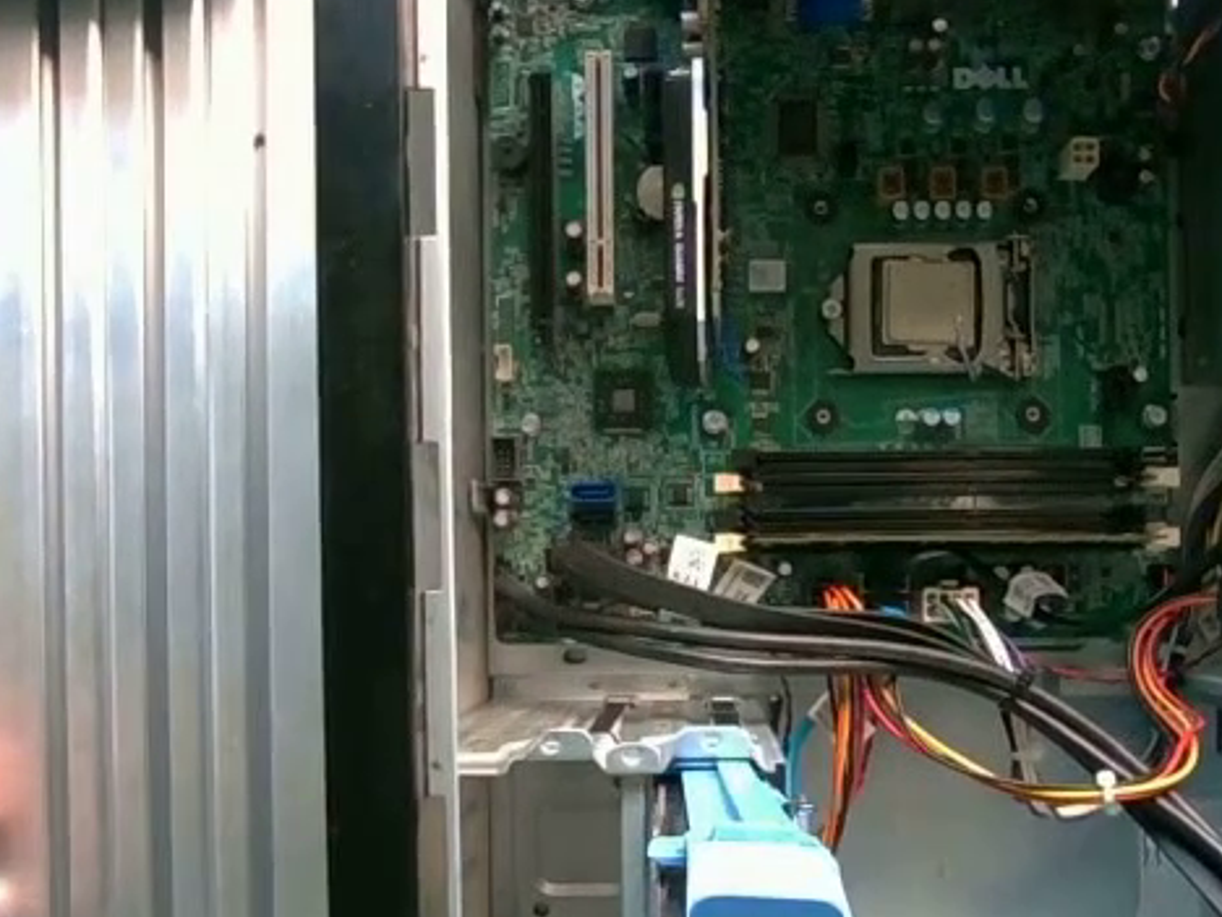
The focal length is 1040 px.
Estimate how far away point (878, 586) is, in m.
0.353
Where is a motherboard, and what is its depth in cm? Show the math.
Position in the image: (829, 252)
Opposite edges: (489, 288), (1168, 288)
Size in pixels = 1168 − 489 = 679 px
Real size ≈ 24.4 cm
Depth = focal length × real size ÷ size in pixels = 1040 × 24.4 ÷ 679 = 37.4 cm
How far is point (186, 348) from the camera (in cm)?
39.4
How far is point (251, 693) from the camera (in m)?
0.394
